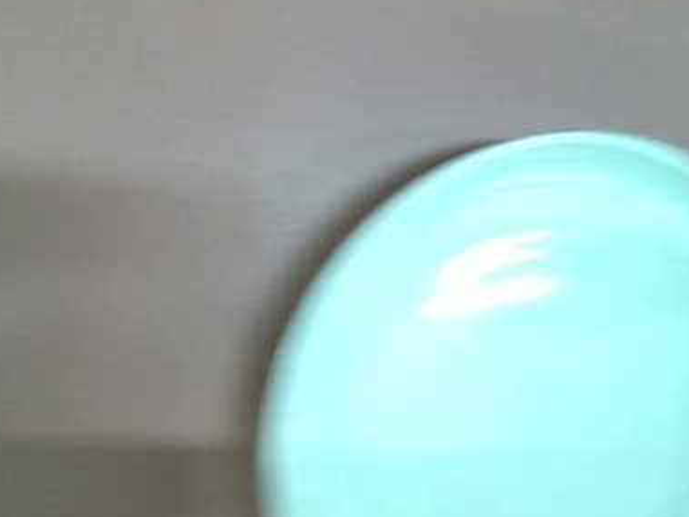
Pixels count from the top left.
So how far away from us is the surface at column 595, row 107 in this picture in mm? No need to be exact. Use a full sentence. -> In camera coordinates, the surface at column 595, row 107 has a depth of 244 mm.
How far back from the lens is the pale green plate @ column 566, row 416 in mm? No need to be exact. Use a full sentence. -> The camera sees the pale green plate @ column 566, row 416 at a depth of 241 mm.
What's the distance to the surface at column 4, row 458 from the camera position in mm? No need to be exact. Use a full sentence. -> The estimated depth of the surface at column 4, row 458 from the camera is 207 mm.
